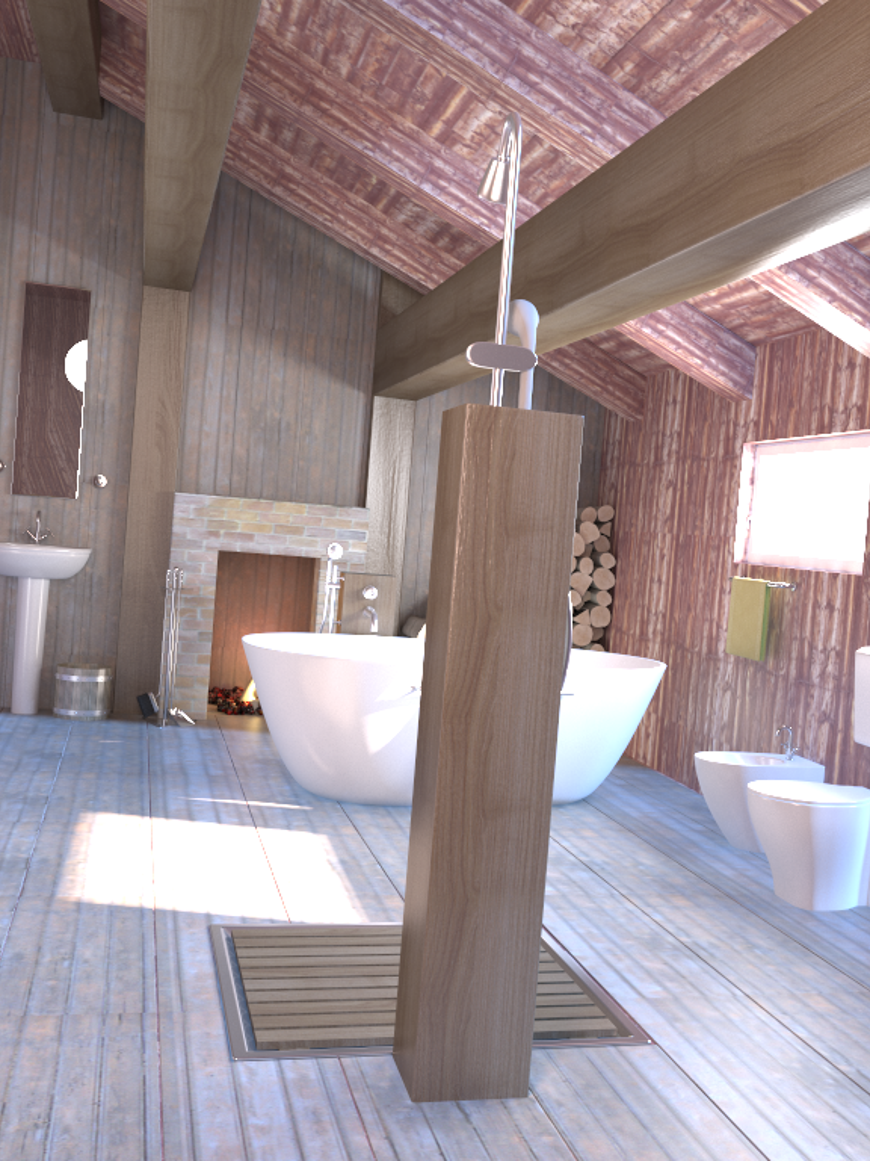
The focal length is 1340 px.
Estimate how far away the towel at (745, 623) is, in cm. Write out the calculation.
Edge pixels: (751, 578), (745, 657)
Physical span ≈ 36.4 cm
Apparent span = √((751 − 745)² + (657 − 578)²) = 79 px
Depth = focal length × physical span / apparent span = 1340 × 36.4 / 79 = 617.4 cm
